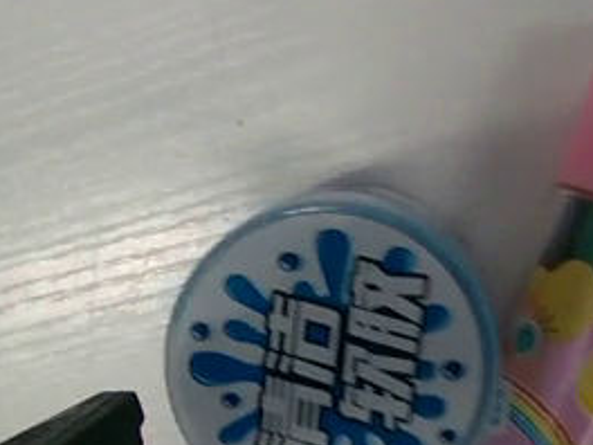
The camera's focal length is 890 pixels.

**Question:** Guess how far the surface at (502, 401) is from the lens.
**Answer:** Close to 0.195 m.

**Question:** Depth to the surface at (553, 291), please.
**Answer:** It's about 0.193 m away.

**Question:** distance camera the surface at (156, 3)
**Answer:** Roughly 0.234 m from the viewpoint.

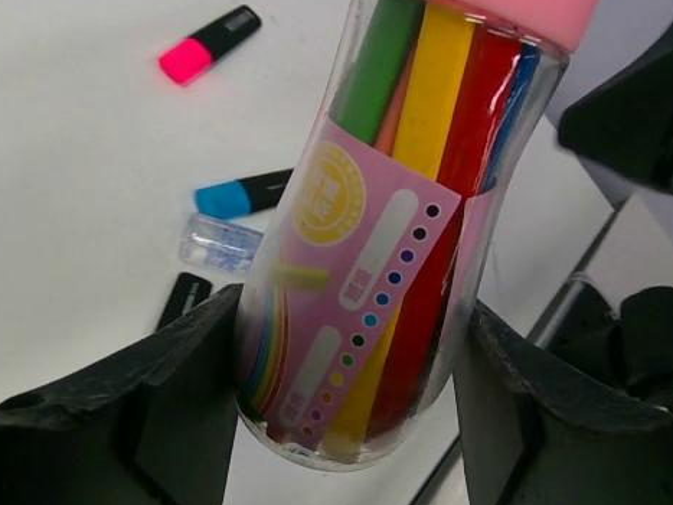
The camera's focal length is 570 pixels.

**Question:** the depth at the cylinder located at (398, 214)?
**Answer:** That's 0.101 m.

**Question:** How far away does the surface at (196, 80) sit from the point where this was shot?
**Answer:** 0.440 m or so.

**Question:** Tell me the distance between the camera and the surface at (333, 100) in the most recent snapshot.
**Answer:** Roughly 0.104 m from the viewpoint.

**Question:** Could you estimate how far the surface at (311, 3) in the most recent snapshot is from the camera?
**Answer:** That's 0.531 m.

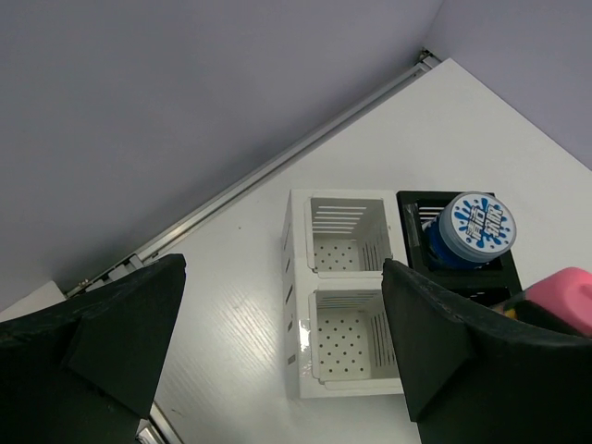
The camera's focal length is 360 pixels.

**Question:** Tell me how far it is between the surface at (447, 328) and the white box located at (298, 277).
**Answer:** I'd say 0.237 m.

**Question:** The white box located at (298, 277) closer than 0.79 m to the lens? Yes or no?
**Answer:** Yes.

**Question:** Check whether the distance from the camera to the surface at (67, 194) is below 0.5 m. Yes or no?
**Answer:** Yes.

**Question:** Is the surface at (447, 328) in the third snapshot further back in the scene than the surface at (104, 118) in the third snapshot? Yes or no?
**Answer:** No.

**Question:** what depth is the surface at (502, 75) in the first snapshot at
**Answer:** Maybe 0.224 m.

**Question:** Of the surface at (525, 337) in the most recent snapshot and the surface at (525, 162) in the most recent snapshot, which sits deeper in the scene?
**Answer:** The surface at (525, 162) in the most recent snapshot is further away.

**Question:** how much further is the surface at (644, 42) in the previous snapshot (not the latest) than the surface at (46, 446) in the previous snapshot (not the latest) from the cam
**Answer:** Depth difference is 0.537 m.

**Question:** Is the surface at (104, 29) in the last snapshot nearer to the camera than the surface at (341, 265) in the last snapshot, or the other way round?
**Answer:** The surface at (104, 29) in the last snapshot is closer.

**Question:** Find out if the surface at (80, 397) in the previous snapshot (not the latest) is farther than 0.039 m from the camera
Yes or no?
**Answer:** Yes.

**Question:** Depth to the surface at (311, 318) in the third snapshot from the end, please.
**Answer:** Roughly 0.165 m.

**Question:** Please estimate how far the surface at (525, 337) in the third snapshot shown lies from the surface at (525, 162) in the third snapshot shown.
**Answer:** That's roughly 0.608 m.

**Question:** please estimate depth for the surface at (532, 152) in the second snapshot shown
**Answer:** 0.622 m, roughly.

